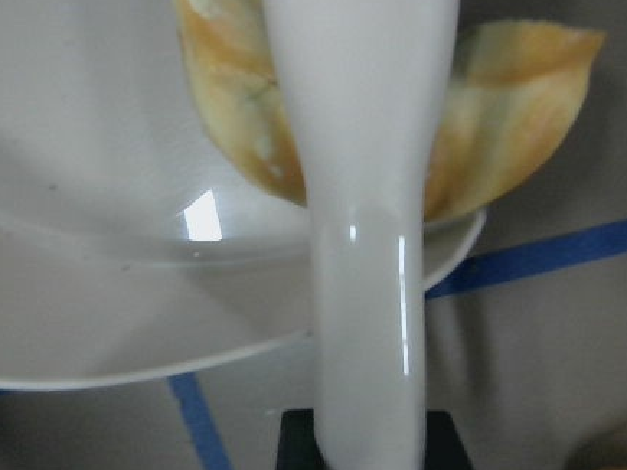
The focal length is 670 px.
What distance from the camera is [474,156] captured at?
0.470 ft

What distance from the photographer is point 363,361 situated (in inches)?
5.17

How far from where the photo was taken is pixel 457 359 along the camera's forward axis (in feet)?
0.671

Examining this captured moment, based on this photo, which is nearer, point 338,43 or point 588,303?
point 338,43

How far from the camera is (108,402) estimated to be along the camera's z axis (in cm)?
22.9

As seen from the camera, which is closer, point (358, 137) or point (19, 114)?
point (358, 137)

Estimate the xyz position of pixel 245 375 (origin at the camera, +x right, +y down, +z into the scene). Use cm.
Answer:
(-2.2, 4.5, 21.9)

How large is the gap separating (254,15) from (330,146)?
3.7 centimetres

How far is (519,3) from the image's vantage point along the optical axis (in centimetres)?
16.9

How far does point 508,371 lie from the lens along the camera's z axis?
20.4cm

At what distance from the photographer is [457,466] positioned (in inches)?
5.17

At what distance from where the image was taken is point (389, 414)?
132 mm

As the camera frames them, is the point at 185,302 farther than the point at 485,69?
Yes

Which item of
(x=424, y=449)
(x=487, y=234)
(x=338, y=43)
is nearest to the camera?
(x=338, y=43)

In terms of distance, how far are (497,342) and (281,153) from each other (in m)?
0.098

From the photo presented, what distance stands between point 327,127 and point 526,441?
139mm

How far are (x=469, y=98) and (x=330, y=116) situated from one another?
0.036 meters

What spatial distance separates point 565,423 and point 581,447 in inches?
0.41

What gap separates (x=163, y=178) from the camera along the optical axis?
19.1cm

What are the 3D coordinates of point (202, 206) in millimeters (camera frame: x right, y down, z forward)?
(-32, -8, 191)

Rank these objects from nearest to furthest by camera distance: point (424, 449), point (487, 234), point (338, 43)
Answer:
point (338, 43) → point (424, 449) → point (487, 234)

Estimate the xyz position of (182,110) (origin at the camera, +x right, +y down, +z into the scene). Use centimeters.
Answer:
(-3.7, -3.5, 18.7)

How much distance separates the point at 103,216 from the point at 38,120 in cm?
3.4
